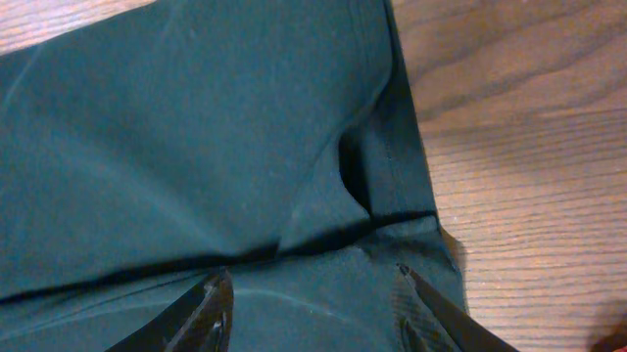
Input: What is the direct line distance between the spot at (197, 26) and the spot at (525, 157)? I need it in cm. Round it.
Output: approx. 21 cm
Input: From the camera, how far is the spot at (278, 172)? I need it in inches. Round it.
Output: approx. 8 in
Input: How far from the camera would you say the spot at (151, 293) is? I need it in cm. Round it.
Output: approx. 22 cm
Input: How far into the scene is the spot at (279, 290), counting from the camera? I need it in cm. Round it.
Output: approx. 20 cm
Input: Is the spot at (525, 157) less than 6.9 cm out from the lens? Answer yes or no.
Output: no
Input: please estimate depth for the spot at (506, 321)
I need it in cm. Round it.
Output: approx. 17 cm
